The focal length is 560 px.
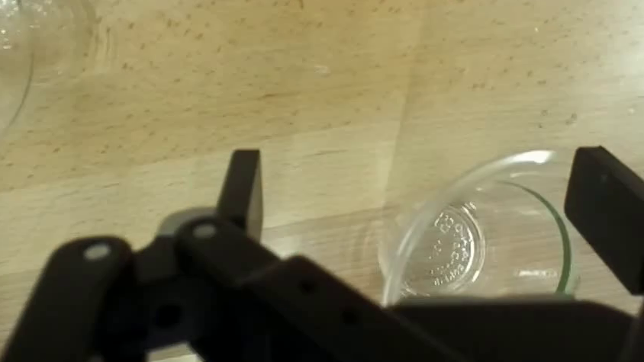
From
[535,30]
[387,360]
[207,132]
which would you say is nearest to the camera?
[387,360]

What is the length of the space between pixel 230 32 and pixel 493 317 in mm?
188

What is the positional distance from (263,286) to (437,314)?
0.029m

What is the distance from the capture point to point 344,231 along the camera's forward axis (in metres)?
0.280

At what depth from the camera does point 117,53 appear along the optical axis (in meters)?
0.250

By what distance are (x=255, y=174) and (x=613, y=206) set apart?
89 mm

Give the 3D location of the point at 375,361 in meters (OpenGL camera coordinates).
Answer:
(0.007, -0.023, -0.074)

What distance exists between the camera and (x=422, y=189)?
0.884 ft

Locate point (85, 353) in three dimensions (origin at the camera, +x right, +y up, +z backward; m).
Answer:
(-0.034, -0.025, -0.084)

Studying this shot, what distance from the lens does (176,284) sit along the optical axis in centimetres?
11.2

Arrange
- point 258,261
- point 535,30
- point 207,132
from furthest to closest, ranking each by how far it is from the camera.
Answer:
point 207,132, point 535,30, point 258,261

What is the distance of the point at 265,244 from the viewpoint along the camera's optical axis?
0.284m

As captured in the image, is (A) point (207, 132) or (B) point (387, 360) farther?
(A) point (207, 132)

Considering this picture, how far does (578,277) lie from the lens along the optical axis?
11.22 inches

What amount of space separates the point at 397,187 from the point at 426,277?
0.177 feet

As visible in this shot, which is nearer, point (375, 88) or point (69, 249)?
point (69, 249)

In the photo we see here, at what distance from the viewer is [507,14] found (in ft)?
0.773

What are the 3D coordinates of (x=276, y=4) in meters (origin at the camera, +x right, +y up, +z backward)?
(-0.020, 0.077, -0.239)

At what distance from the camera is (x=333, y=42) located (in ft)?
0.801

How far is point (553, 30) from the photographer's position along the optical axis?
0.778 ft

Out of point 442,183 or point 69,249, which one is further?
point 442,183

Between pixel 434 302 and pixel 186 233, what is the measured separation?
0.050 metres

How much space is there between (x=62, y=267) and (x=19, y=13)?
0.624 ft
